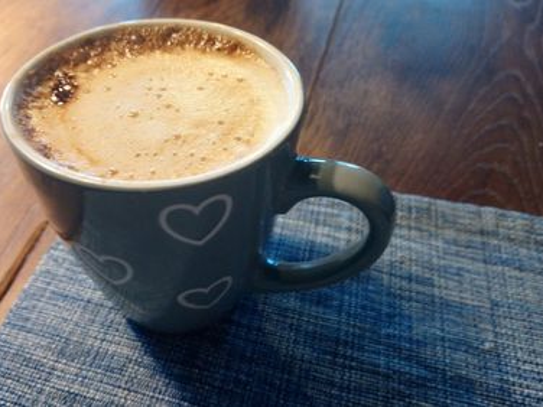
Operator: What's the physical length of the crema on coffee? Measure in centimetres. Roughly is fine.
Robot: approx. 9 cm
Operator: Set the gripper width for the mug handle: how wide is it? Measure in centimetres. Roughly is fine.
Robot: approx. 4 cm
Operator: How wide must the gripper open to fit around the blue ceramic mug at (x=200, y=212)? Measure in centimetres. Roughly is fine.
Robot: approx. 9 cm
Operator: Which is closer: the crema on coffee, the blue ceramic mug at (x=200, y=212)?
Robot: the blue ceramic mug
